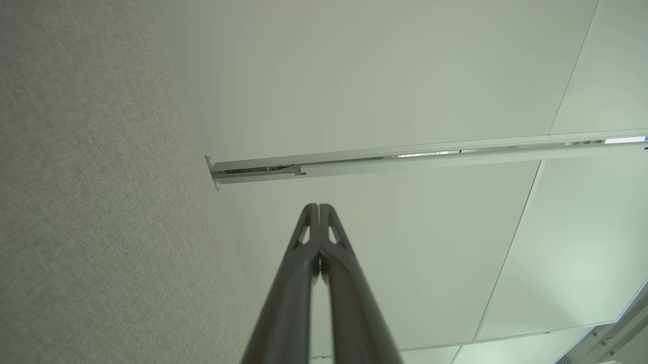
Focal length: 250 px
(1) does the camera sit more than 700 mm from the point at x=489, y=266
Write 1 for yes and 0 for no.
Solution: 1
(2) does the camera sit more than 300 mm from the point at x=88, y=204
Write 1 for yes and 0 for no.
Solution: 0
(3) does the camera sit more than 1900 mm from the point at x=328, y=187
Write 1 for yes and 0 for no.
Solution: 0
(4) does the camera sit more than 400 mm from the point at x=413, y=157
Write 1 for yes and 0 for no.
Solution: 1
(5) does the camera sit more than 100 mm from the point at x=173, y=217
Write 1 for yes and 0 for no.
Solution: 1
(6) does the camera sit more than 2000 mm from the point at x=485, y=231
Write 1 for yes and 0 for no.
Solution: 0
